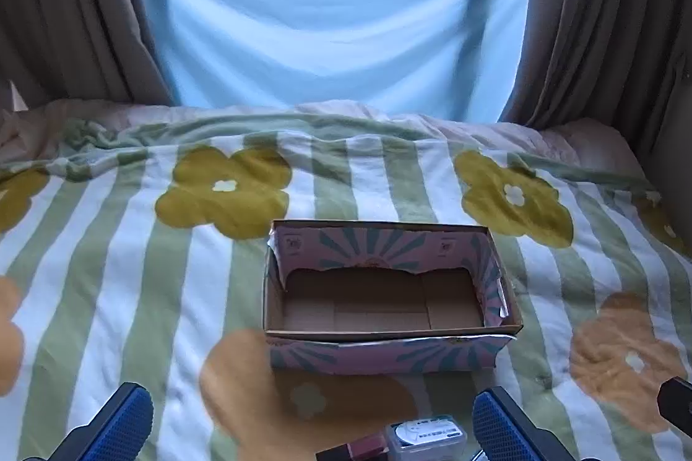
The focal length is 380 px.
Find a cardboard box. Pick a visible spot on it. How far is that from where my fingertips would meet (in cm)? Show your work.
Where the fingertips would meet: pixel (313, 380), depth ≈ 13.1 cm
Cardboard box: pixel (353, 296), depth ≈ 56.2 cm
Forward = object depth - fingertip depth = 56.2 - 13.1 = 43.1 cm
Right of the fingertips ≈ 5.7 cm
Down from the fingertips ≈ -1.2 cm
Total distance = sqrt(forward^2 + right^2 + down^2) = sqrt(43.1^2 + 5.7^2 + (-1.2)^2) = 43.5 cm
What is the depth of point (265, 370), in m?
0.490
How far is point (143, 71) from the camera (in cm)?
82.3
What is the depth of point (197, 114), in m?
0.836
